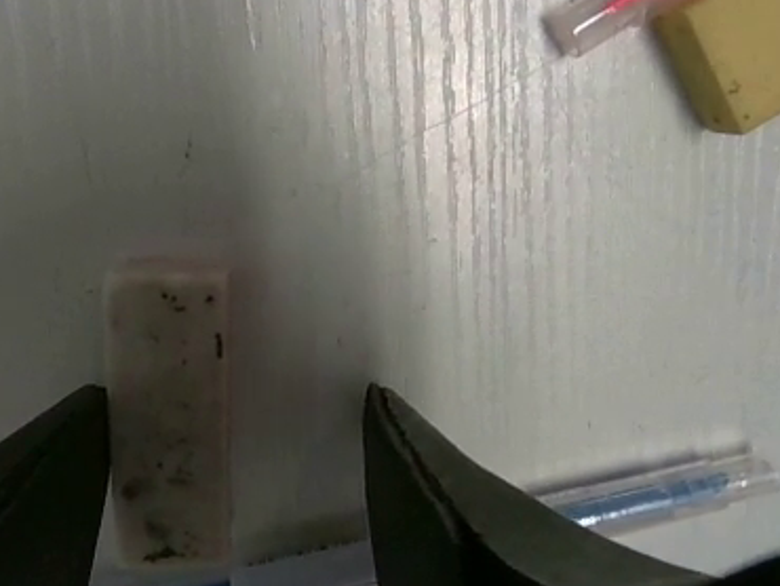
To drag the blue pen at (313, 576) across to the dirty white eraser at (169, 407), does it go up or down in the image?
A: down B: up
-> B
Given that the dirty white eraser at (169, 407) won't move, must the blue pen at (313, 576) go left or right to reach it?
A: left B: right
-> A
